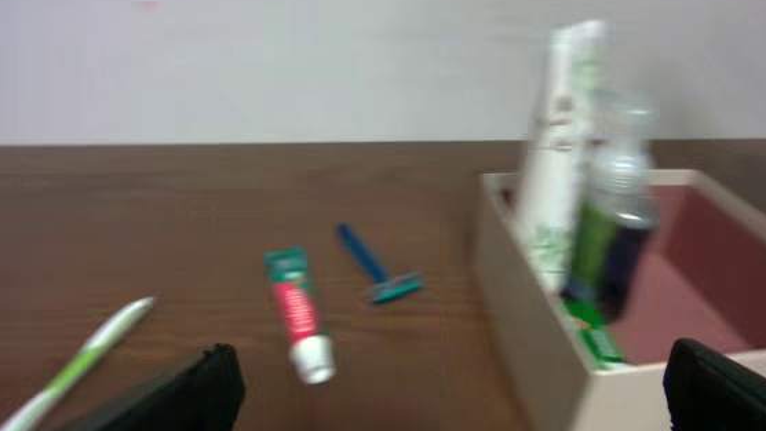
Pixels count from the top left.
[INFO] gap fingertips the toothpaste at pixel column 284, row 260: 30.3 cm
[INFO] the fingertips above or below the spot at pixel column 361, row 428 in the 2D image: Above
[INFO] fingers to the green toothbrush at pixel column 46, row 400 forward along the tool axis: 10.8 cm
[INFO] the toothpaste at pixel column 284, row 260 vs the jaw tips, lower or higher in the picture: Higher
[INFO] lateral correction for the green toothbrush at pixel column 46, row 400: Left
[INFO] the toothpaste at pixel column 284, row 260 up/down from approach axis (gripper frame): 13.0 cm down
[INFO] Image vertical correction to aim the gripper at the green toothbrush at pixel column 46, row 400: Down
